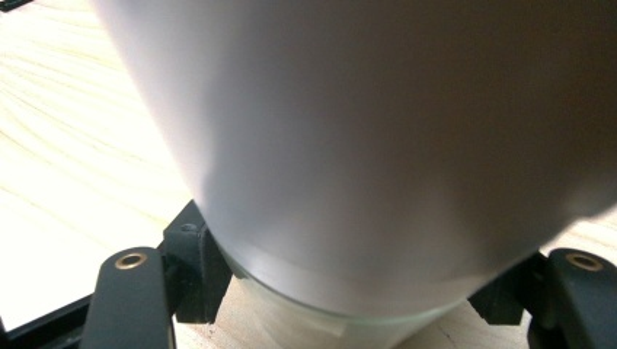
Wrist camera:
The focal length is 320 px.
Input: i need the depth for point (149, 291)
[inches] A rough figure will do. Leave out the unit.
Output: 2
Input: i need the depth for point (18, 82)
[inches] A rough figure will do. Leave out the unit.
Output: 9
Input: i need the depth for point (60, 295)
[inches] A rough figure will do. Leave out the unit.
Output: 5
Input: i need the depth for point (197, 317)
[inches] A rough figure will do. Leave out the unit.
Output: 3
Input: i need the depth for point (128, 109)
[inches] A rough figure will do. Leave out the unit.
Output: 8
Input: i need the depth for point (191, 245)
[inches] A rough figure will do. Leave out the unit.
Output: 3
